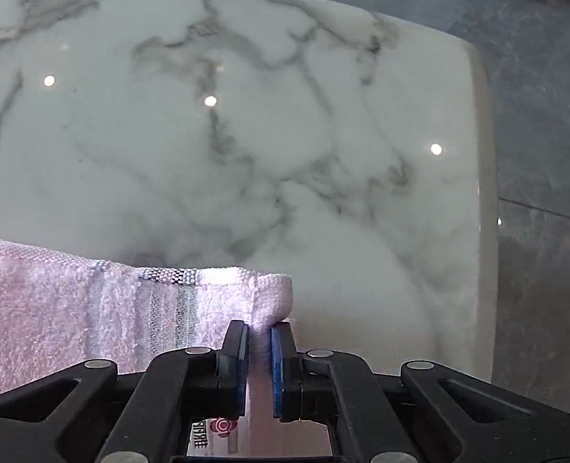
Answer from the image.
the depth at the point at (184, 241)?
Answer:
The camera is 183mm from the point at (184, 241).
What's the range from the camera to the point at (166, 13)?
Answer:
It's about 206mm away.
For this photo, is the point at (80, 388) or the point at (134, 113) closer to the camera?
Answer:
Closer: the point at (80, 388)
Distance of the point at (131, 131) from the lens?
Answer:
The camera is 190mm from the point at (131, 131).
